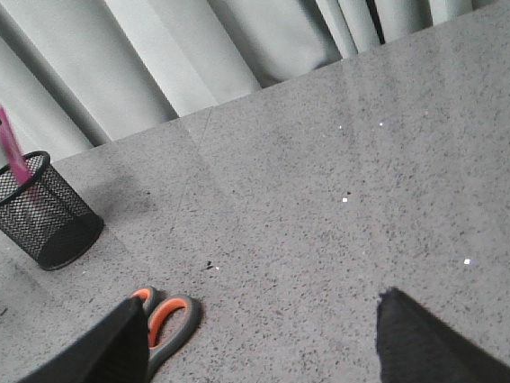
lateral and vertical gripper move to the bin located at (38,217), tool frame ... Left 9 inches and down 4 inches
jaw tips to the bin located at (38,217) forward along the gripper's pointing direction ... 13 inches
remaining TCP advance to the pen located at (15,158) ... 14 inches
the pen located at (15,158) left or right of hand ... Left
